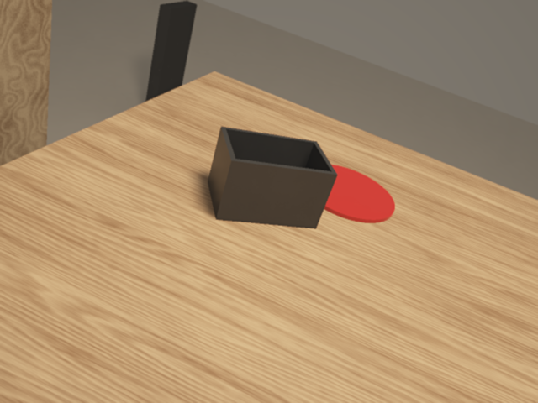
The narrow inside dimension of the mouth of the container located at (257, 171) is 0.048 meters.
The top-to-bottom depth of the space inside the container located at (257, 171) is 0.049 meters.
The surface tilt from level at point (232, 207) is 90 deg.
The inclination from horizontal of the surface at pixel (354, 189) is 0 deg.
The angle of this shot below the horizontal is 31 deg.
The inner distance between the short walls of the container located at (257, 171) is 0.077 meters.
